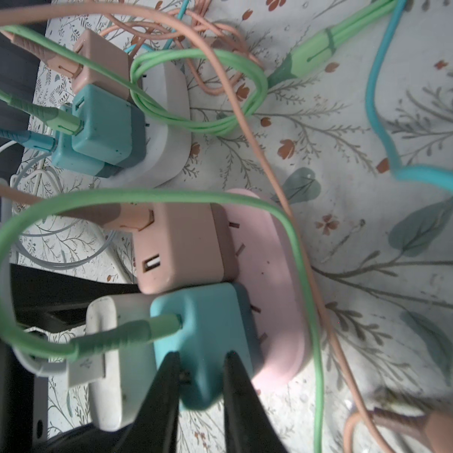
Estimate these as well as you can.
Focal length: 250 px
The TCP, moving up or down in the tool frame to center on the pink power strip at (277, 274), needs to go 0.01 m up.
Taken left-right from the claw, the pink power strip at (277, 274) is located 0.04 m right.
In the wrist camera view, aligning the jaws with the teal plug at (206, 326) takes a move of 0.00 m right and 0.01 m up.
